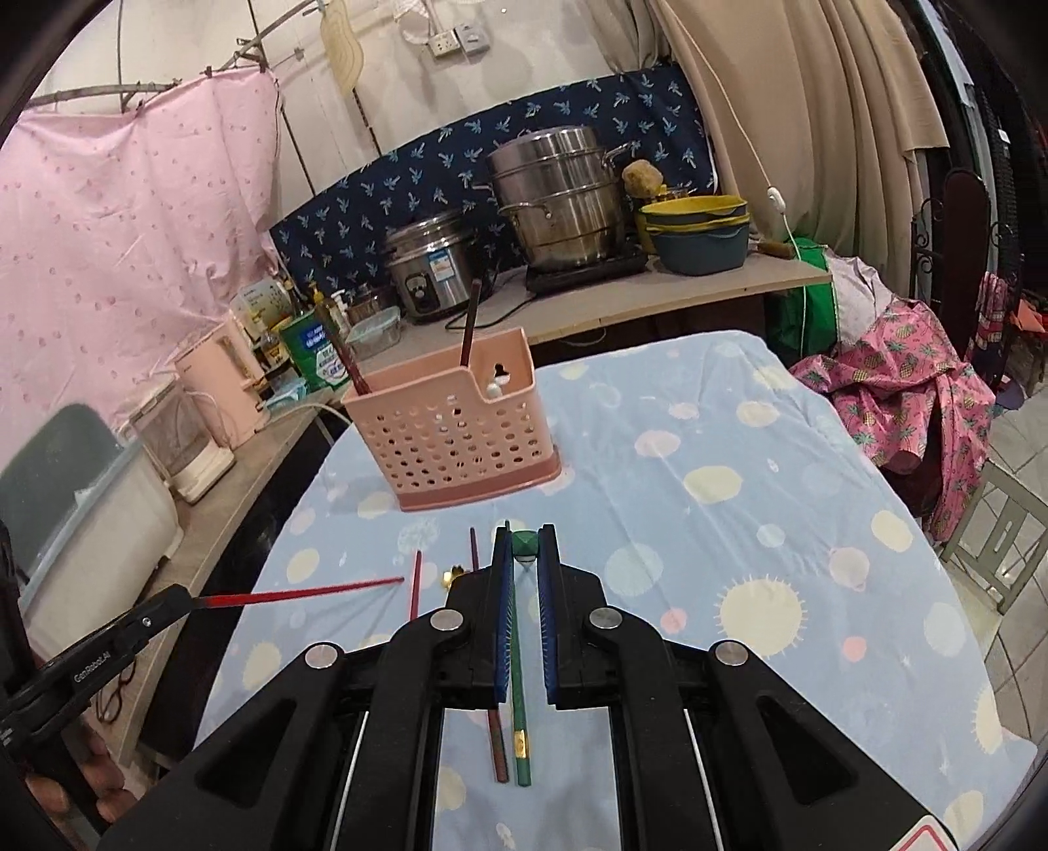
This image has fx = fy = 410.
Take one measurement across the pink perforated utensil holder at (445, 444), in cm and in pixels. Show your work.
Real span ~ 15.8 cm
Opposite edges: (429, 355), (473, 501)
Span in the image = sqrt((473 - 429)**2 + (501 - 355)**2) = 152 px
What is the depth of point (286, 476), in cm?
75.0
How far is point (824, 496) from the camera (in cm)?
27.9
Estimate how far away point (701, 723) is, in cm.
5.7
